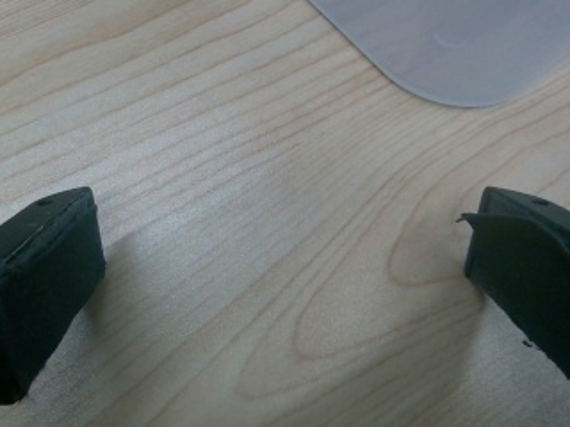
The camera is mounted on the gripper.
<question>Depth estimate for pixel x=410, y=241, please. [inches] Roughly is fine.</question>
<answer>4 inches</answer>
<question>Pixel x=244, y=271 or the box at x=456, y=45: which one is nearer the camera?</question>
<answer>pixel x=244, y=271</answer>
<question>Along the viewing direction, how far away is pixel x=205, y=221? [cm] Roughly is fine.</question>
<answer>10 centimetres</answer>
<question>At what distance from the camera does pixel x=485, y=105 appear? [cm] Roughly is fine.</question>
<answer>12 centimetres</answer>
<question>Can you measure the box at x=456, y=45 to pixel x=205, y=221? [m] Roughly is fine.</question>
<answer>0.10 metres</answer>
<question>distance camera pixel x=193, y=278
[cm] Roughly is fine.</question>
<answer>9 centimetres</answer>
